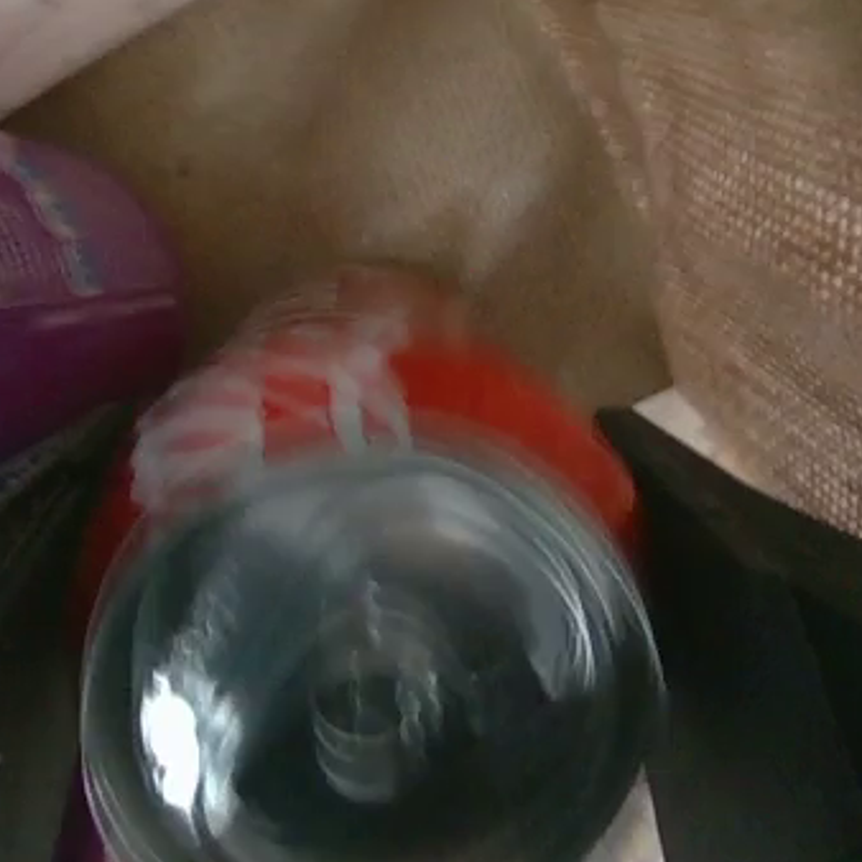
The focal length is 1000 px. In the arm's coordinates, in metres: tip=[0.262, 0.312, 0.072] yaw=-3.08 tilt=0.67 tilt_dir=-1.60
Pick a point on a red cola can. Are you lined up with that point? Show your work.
Red cola can: at (373, 666)
Where the gripper would land if it went straight down: (362, 426)
Error right in the image ≈ -0.003 m
Error up in the image ≈ -0.002 m
Image right, in the arm's axes = (cos(yaw), sin(yaw)) = (cos(-3.08), sin(-3.08)) = (-0.998, -0.062)
Image up, in the arm's axes = (-sin(yaw), cos(yaw)) = (0.062, -0.998)
Move = error right * image right + error up * image up = -0.003 * (-0.998, -0.062) + (-0.002) * (0.062, -0.998) = (0.003, 0.002) m
Target = tip + move = (0.262, 0.312) + (0.003, 0.002) = (0.265, 0.314) m
Length of the move = sqrt(0.003^2 + 0.002^2) = 0.004 m
Lined up (within 0.02 m)? 0.004 < 0.02, so yes
